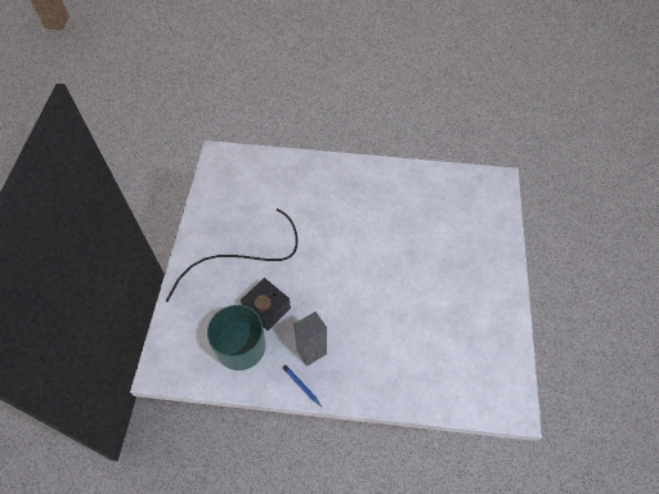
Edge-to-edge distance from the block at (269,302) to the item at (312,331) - 7 centimetres
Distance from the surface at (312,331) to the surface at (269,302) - 14 centimetres
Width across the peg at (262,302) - 3 centimetres
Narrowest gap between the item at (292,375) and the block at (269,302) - 8 centimetres
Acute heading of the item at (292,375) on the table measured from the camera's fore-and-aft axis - 44°
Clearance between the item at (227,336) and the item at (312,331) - 6 centimetres
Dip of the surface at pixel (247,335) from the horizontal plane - 0°
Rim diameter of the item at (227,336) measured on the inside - 9 centimetres
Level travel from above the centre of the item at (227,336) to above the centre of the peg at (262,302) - 8 centimetres
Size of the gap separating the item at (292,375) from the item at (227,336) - 4 centimetres
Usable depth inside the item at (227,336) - 7 centimetres
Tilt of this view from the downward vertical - 31°
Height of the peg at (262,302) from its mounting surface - 1 centimetre
